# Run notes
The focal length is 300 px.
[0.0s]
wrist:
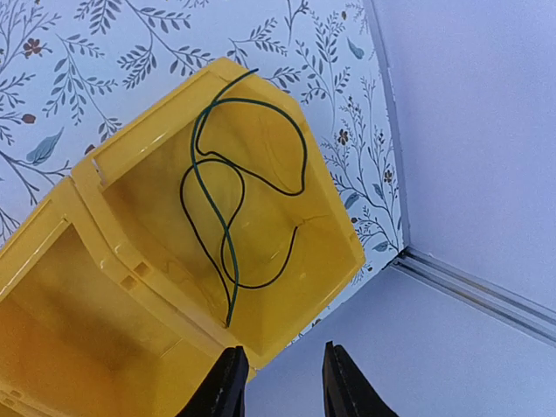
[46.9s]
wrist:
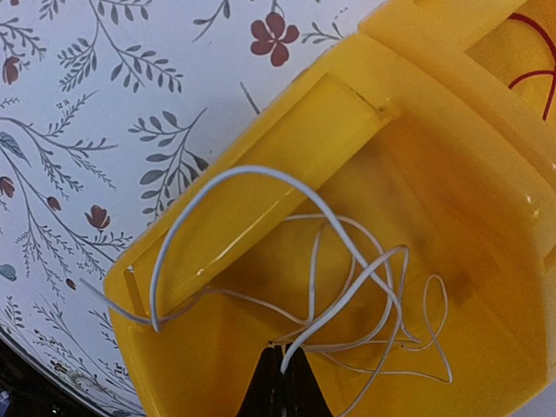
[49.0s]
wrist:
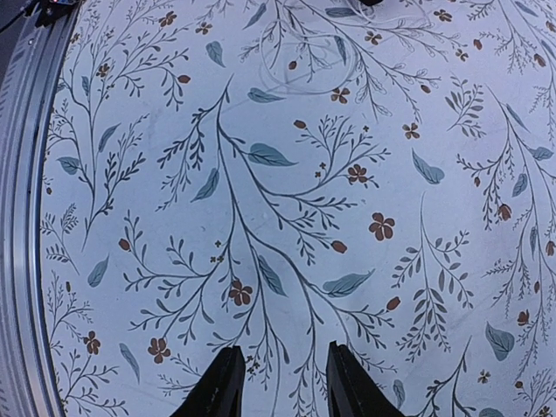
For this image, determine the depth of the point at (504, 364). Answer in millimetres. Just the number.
146

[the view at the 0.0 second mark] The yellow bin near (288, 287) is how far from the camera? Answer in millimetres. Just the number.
227

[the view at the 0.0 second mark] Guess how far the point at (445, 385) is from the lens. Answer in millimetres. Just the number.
270

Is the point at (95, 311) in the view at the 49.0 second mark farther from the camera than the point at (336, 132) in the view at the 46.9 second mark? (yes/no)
yes

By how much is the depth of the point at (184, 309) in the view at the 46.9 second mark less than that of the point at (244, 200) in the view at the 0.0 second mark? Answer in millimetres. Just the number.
144

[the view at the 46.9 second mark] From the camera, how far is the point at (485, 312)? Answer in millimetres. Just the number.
134

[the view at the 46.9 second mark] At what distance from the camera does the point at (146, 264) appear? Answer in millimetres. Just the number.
88

